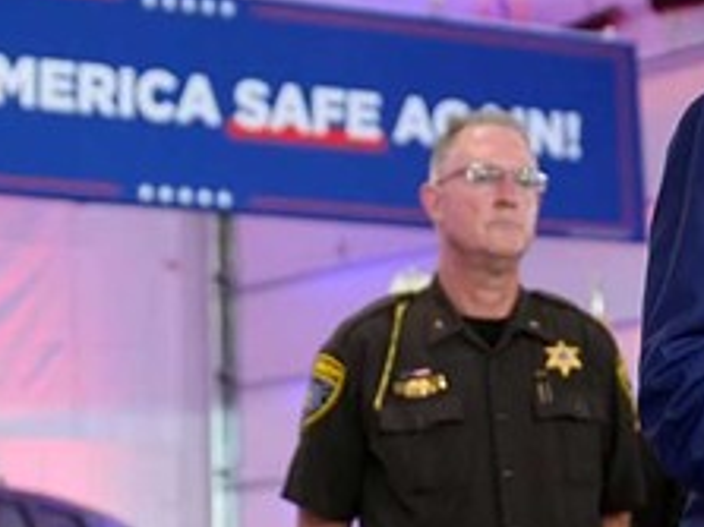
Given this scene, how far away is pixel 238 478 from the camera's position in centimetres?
2131

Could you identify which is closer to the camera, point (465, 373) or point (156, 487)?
point (465, 373)

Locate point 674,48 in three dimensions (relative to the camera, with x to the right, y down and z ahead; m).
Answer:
(1.75, -1.17, 17.99)

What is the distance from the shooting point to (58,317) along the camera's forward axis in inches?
818

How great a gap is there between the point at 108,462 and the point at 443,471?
1407cm

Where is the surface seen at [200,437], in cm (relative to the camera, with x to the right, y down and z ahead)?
(-96, 111, 2134)

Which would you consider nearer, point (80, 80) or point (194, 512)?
point (80, 80)

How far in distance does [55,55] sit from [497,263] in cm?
643

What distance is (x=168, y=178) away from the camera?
1361 cm

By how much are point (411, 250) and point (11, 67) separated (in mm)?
6727

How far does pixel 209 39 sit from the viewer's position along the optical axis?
45.2ft

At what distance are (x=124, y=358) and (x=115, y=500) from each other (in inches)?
35.5

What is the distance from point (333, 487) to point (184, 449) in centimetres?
1432

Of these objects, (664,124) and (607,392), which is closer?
(607,392)

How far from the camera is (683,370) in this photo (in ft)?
10.8

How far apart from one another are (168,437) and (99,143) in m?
7.98

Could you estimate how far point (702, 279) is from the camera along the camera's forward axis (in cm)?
333

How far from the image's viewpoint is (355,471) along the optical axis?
7.06 meters

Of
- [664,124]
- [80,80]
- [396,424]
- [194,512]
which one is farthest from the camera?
[194,512]

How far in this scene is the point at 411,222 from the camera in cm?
1422

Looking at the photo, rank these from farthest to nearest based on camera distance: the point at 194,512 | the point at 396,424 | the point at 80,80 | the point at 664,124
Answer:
the point at 194,512 → the point at 664,124 → the point at 80,80 → the point at 396,424

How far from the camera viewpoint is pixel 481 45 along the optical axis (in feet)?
47.7

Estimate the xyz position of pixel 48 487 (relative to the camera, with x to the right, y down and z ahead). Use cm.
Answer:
(-186, 138, 2063)
